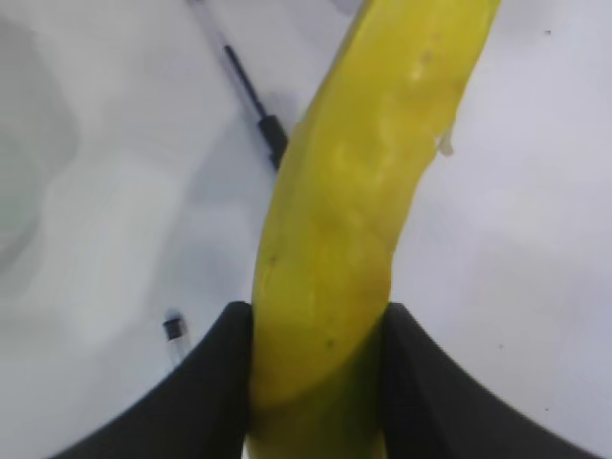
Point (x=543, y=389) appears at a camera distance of 0.22 meters.
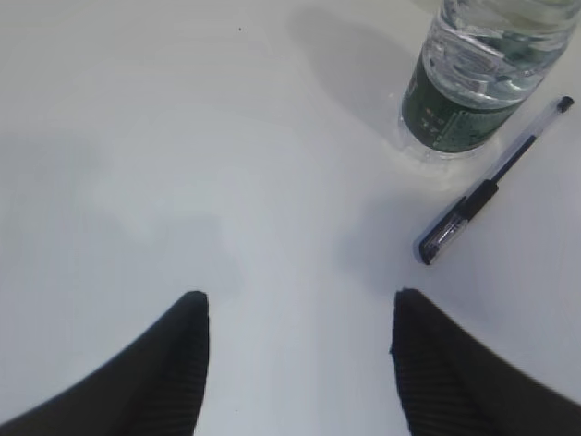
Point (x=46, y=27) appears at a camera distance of 0.34 meters.
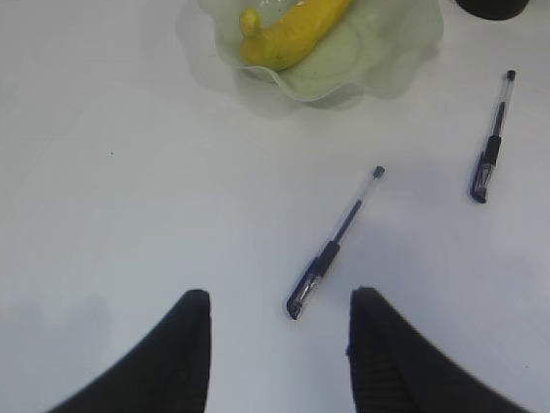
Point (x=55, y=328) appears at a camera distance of 0.36 meters.
